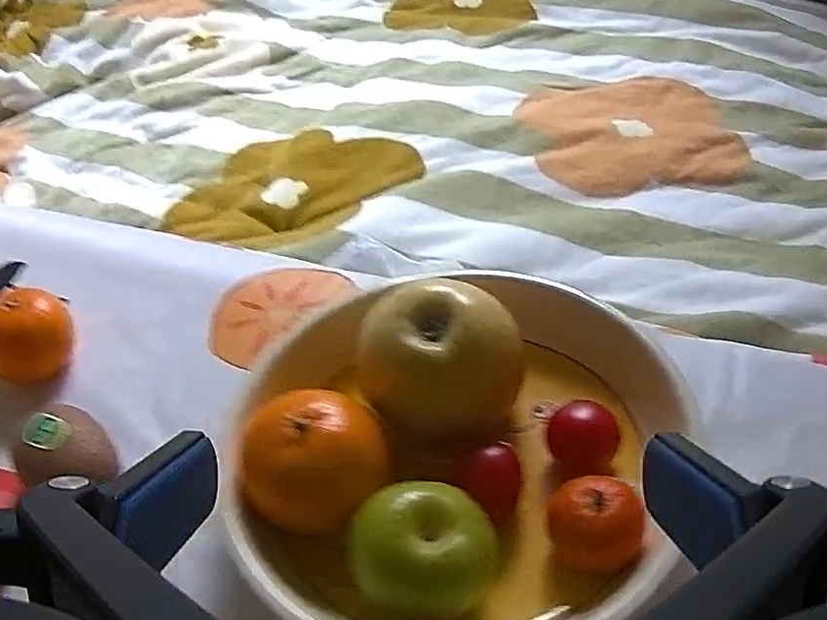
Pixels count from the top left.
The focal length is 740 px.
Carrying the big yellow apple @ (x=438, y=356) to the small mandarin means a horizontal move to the right in the frame.
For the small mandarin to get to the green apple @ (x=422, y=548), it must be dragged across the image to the left.
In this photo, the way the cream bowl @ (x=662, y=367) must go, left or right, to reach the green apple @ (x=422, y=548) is left.
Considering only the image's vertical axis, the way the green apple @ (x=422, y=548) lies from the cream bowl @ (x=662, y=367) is down.
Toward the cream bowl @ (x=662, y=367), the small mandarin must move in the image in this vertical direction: up.
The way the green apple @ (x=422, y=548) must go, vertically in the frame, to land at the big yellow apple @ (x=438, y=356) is up.
